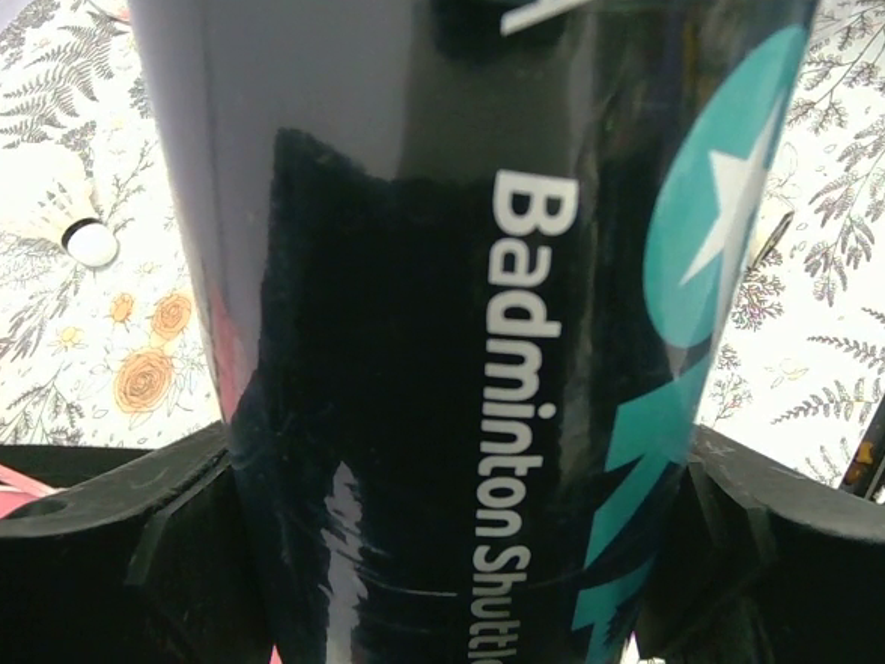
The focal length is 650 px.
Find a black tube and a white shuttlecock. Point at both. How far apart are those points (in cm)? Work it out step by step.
Black tube: pixel (452, 219), depth: about 5.3 cm
White shuttlecock: pixel (27, 193), depth: about 39.3 cm
Gap in the image plane: about 28.1 cm
Depth gap = 39.3 - 5.3 = 34.0 cm
Total distance = sqrt(gap in the image plane^2 + depth gap^2) = sqrt(28.1^2 + 34.0^2) = 44.1 cm
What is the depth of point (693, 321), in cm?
6.6
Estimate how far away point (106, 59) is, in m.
0.500
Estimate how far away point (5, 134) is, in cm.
49.4
